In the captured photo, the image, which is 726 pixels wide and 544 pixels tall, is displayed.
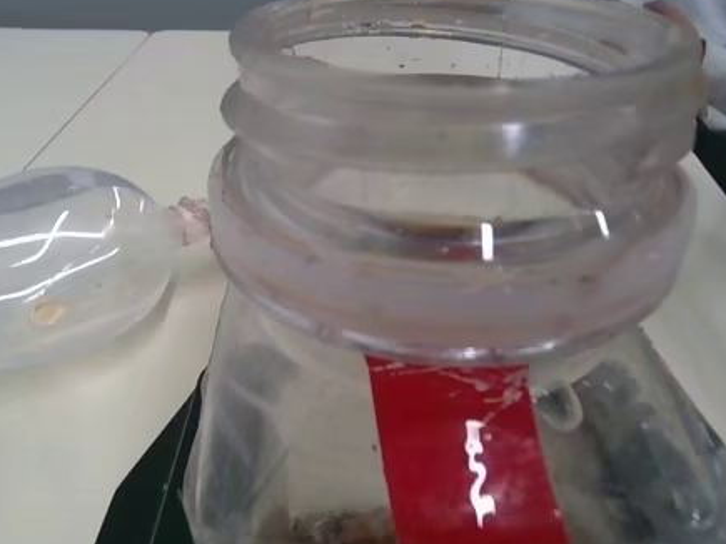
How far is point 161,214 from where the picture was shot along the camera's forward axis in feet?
0.799

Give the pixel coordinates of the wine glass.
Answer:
(27, 271)

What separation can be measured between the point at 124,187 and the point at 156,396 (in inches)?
3.05

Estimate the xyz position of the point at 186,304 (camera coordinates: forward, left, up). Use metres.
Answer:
(0.270, 0.073, -0.013)

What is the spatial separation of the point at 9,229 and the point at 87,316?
0.130ft

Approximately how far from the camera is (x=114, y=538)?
0.204ft

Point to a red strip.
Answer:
[476, 529]

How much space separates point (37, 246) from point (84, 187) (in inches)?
1.05

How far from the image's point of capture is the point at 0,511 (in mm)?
199

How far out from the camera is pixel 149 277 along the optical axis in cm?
24.2

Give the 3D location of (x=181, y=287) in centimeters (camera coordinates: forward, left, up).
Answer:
(27.2, 7.6, -0.7)

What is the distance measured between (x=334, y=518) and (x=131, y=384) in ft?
0.649

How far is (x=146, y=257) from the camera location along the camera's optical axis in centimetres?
23.9

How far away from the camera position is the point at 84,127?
415 mm

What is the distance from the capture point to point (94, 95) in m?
0.455

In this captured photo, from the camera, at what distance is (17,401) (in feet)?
0.769
